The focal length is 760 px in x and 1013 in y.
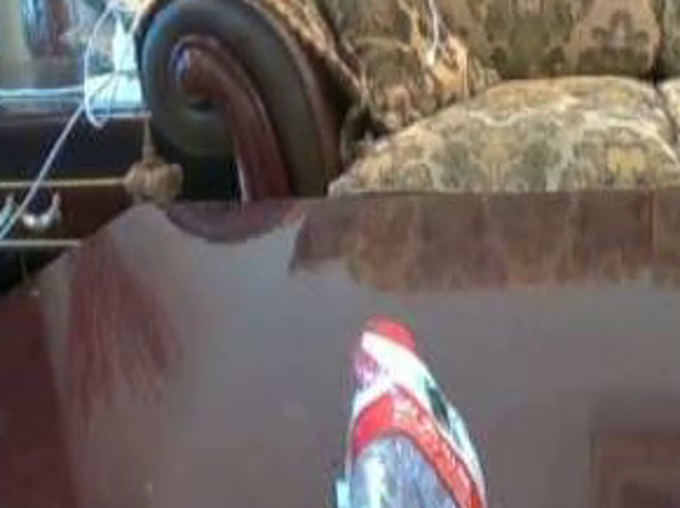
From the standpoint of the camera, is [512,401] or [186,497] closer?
[186,497]

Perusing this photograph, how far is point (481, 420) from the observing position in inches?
14.48

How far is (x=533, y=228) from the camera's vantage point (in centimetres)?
62.4

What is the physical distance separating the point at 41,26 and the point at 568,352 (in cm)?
196.9

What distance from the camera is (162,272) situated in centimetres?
61.5

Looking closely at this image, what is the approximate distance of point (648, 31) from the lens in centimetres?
150.5

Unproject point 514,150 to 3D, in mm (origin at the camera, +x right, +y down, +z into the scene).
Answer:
(249, -109, 1101)

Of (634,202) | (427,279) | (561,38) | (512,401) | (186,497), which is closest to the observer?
(186,497)

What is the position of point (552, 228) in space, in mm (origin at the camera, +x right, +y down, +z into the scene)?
(172, -15, 620)

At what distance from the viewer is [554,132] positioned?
1117mm

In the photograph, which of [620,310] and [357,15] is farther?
[357,15]

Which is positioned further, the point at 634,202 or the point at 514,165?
the point at 514,165

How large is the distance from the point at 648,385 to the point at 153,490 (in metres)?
0.25

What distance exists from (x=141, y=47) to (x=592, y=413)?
1014 mm

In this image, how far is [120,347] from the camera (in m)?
0.49

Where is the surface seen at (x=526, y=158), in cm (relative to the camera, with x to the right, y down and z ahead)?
(26.2, -10.0, 108.4)

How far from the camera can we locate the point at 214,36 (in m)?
1.19

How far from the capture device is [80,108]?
1.36 m

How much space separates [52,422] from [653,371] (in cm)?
32.5

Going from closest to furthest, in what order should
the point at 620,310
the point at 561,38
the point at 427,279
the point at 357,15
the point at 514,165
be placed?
1. the point at 620,310
2. the point at 427,279
3. the point at 514,165
4. the point at 357,15
5. the point at 561,38

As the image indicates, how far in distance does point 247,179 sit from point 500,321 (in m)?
0.80

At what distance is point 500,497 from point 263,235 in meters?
0.41

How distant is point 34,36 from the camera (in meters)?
2.09
